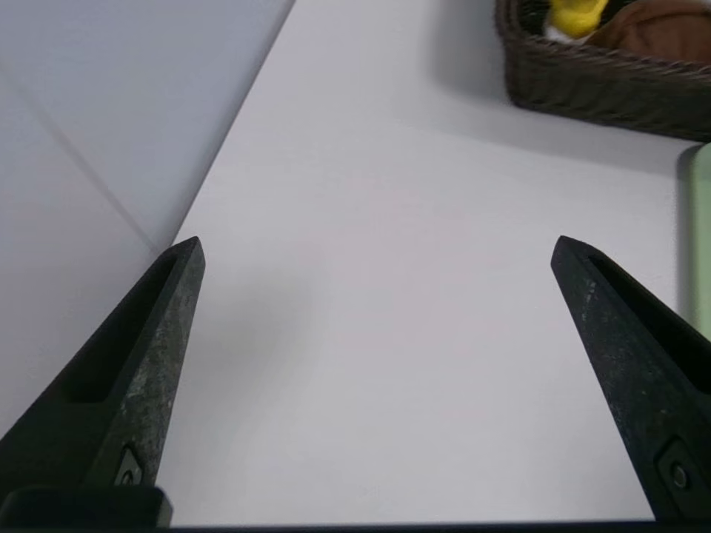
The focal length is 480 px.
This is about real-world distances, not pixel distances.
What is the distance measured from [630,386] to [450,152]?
1.246 feet

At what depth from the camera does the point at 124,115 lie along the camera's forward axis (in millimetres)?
341

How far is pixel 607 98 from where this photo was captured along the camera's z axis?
415mm

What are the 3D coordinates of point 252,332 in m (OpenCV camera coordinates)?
(-0.082, 0.052, 0.378)

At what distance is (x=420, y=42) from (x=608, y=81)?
0.204m

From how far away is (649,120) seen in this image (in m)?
0.435

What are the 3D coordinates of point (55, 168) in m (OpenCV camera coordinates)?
(-0.191, -0.063, 0.296)

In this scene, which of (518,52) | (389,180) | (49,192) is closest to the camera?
(49,192)

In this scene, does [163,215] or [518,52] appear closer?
[518,52]

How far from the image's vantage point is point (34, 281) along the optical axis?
0.949 ft

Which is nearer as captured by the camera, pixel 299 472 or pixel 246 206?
pixel 299 472

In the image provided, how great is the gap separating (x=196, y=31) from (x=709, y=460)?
44.0 centimetres

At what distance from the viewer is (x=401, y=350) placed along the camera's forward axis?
0.370 meters

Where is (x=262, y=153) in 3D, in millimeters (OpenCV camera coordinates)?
(-89, -108, 452)

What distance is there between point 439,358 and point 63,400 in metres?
0.318

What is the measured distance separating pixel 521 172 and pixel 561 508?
27.3 cm

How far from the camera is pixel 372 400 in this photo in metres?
0.354

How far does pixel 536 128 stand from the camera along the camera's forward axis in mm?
459

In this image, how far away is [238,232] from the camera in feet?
1.365

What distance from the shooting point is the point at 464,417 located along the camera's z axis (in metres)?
0.349

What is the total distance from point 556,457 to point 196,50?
1.396ft

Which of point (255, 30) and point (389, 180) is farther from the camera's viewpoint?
point (255, 30)

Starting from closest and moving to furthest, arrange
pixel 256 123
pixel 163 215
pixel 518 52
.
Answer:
pixel 518 52
pixel 163 215
pixel 256 123
